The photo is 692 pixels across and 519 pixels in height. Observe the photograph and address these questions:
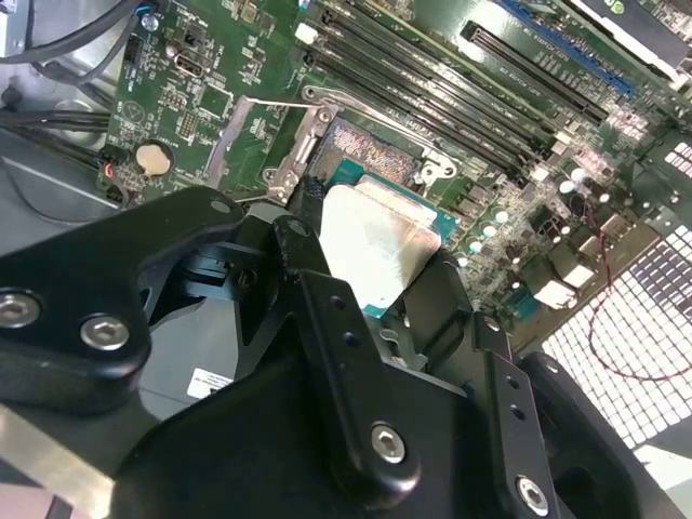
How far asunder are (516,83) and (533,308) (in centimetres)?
15.9

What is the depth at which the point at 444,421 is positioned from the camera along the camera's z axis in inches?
3.21

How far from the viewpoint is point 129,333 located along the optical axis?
0.062m

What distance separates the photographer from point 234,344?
0.794ft

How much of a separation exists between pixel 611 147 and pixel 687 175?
41mm

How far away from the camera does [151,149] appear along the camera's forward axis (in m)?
0.252

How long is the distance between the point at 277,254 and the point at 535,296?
23.0 cm

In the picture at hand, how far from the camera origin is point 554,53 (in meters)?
0.222

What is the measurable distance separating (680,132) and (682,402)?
147 millimetres

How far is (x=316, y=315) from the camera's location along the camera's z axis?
0.079 m

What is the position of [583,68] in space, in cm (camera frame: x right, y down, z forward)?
(12.7, -10.0, 22.5)

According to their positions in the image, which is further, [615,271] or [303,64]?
[615,271]

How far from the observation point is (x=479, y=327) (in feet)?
0.375

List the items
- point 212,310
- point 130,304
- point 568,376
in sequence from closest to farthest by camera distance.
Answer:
point 130,304
point 568,376
point 212,310

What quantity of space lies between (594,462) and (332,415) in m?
0.064

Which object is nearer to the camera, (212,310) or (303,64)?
(303,64)

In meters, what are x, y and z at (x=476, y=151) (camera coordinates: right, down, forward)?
(0.078, -0.062, 0.253)

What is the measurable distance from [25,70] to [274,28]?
0.507ft

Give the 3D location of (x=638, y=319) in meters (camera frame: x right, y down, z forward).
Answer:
(0.164, 0.035, 0.236)

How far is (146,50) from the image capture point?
0.226m

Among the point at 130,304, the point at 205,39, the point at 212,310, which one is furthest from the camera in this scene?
the point at 212,310

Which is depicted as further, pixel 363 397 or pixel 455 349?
pixel 455 349

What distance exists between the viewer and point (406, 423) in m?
0.066
